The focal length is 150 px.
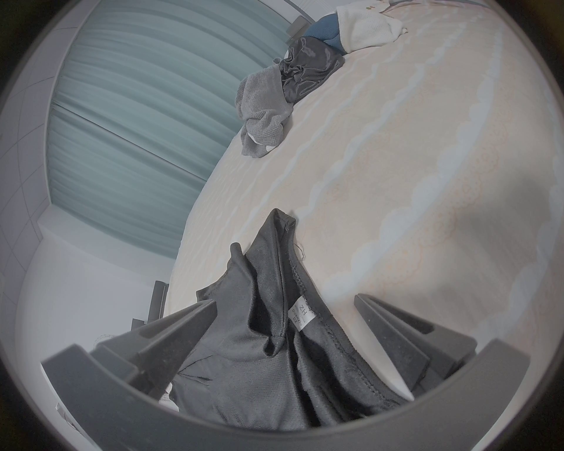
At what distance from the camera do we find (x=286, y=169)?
205 mm

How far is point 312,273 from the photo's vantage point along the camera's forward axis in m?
0.116

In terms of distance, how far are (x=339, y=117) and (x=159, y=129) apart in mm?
1555

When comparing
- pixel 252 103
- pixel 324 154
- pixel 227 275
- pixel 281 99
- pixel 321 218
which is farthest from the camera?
pixel 281 99

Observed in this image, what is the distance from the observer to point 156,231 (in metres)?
1.709

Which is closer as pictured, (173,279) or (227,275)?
(227,275)

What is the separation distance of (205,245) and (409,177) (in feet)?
1.442

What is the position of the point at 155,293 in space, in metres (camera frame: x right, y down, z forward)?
(-1.818, 0.974, 1.687)

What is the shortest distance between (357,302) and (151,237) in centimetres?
251.0

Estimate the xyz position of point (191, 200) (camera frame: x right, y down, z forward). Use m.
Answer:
(-1.020, -0.284, 1.553)

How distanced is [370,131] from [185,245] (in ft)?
2.992

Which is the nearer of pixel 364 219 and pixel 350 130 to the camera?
pixel 364 219

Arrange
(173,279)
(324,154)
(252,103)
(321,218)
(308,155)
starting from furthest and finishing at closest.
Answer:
1. (173,279)
2. (252,103)
3. (308,155)
4. (324,154)
5. (321,218)

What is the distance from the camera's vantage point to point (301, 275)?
120 mm

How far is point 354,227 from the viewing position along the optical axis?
0.102m

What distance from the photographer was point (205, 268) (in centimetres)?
32.3

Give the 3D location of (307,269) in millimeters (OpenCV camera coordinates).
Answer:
(21, 36, 120)

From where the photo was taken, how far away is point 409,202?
7.7 centimetres

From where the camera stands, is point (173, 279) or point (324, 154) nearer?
point (324, 154)

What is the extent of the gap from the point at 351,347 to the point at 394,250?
6.5 centimetres

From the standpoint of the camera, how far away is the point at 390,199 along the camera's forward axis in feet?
0.287

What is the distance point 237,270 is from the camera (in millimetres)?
185

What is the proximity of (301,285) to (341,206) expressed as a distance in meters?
0.071
